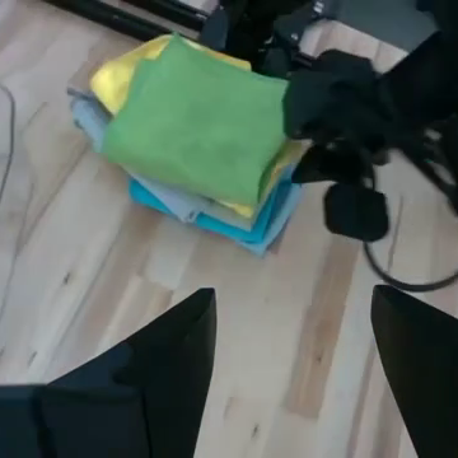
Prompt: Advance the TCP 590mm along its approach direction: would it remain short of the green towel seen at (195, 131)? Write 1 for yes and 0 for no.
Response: 0

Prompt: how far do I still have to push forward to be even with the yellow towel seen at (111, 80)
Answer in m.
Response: Roughly 0.32m.

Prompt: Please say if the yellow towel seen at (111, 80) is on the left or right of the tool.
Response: Going by the photo, left.

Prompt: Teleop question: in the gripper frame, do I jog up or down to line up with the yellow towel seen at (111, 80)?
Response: Move up.

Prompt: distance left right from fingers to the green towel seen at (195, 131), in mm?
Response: About 65mm left.

